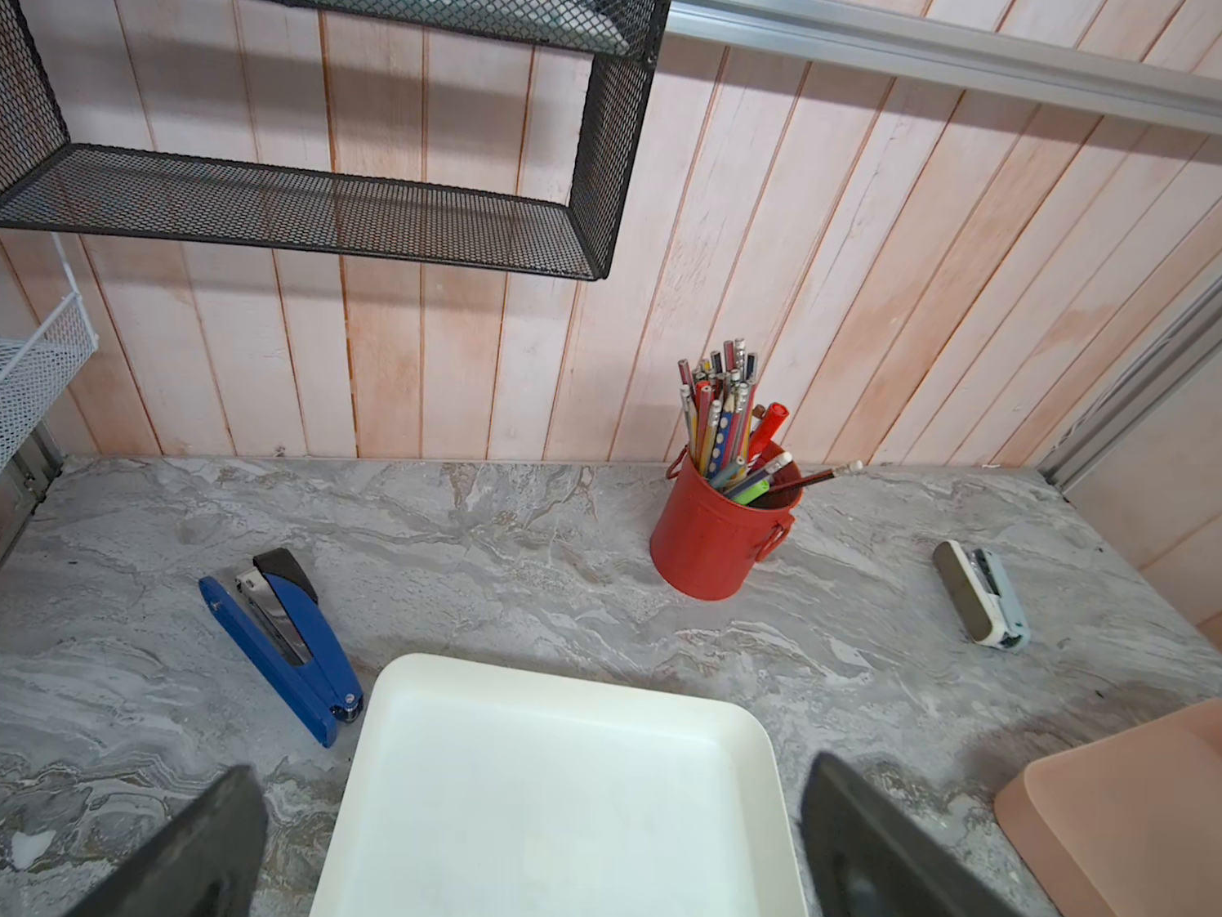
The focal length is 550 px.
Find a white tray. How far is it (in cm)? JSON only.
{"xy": [555, 810], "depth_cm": 35.2}
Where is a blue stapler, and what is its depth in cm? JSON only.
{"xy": [282, 632], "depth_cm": 38.7}
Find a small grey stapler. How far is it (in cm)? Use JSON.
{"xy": [974, 574], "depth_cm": 51.3}
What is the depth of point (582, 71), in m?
0.389
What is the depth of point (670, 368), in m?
0.557
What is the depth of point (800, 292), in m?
0.524
